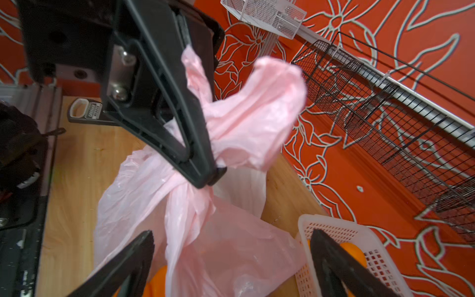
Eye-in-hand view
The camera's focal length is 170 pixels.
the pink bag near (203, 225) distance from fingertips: 2.7 centimeters
